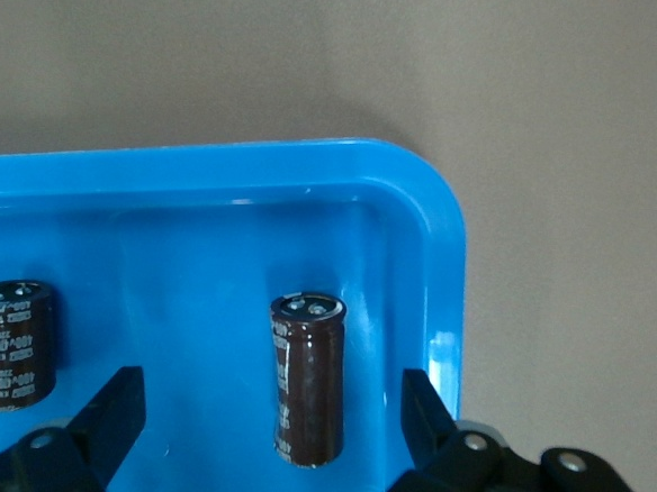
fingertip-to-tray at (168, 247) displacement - Left by 4.5 cm, up by 5.2 cm, forward by 2.1 cm
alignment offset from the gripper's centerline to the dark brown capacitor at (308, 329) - Right by 1.3 cm, up by 2.7 cm
